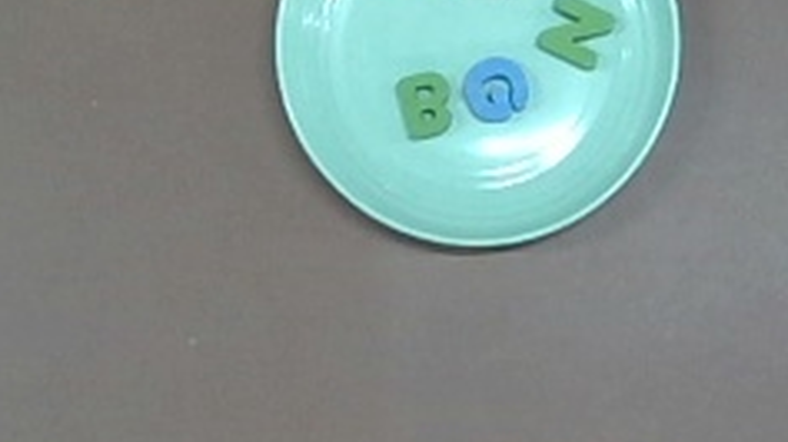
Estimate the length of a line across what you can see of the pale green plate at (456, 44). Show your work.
Real size ≈ 19.9 cm
Edges: (274, 44), (679, 44)
Size in pixels = 679 - 274 = 405 px
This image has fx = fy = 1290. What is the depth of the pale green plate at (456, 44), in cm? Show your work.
Depth = focal length * real size / size in pixels = 1290 * 19.9 / 405 = 63.4 cm
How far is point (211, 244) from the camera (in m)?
0.660
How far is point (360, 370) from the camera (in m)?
0.660
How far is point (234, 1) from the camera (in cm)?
65.5
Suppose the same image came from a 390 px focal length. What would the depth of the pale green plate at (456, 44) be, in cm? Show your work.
Depth = focal length * real size / size in pixels = 390 * 19.9 / 405 = 19.2 cm
